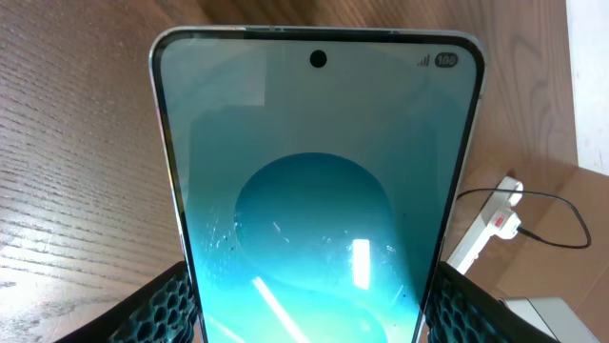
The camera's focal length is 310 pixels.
Which object, point (41, 58) or point (579, 289), has more distance to the camera?
Answer:
point (579, 289)
Estimate the distance that separates point (370, 72) and point (596, 213). (in m) Number only.
Answer:
0.975
How far into the scene is point (217, 129), counting from the camera, in m? Number only.
Answer:
0.072
How long would a straight line from point (217, 129) to point (579, 289) be, in m? Number only.
Answer:
0.975
For point (370, 72) and point (125, 171), which is farther from the camera?
Answer:
point (125, 171)
What distance is point (596, 213) from the camera at, in m? Number only.
Answer:
0.744
